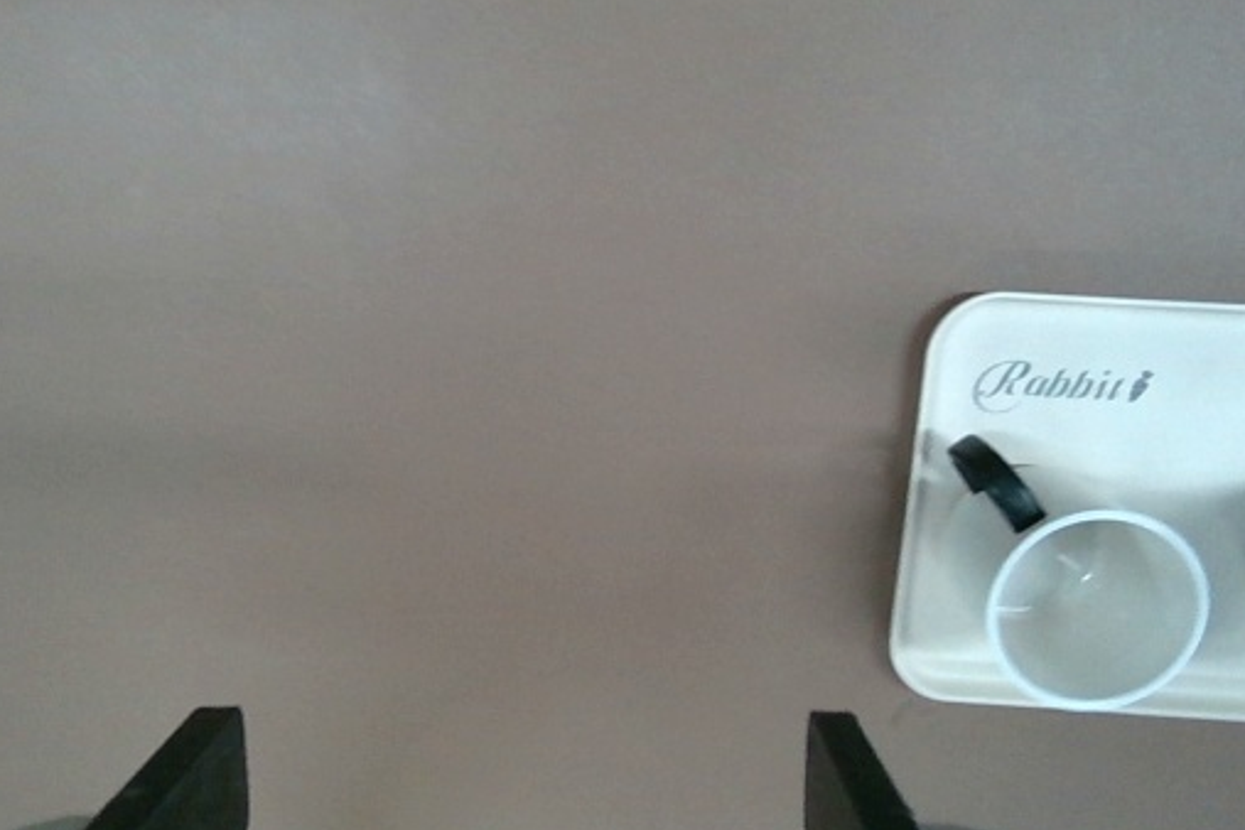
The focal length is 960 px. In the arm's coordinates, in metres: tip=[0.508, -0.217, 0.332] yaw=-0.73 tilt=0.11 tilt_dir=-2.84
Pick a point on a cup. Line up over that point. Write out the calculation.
Cup: at (1098, 590)
Where the gripper would land: (603, 401)
Error right in the picture ≈ 0.259 m
Error up in the picture ≈ -0.101 m
Picture right, in the arm's axes = (cos(yaw), sin(yaw)) = (cos(-0.73), sin(-0.73)) = (0.745, -0.667)
Picture up, in the arm's axes = (-sin(yaw), cos(yaw)) = (0.667, 0.745)
Move = error right × picture right + error up × picture up = 0.259 × (0.745, -0.667) + (-0.101) × (0.667, 0.745) = (0.126, -0.248) m
Target = tip + move = (0.508, -0.217) + (0.126, -0.248) = (0.634, -0.465) m
Distance to move = √(0.126² + (-0.248)²) = 0.278 m
Lined up to begin with (within 0.02 m)? 0.278 ≥ 0.02, so no
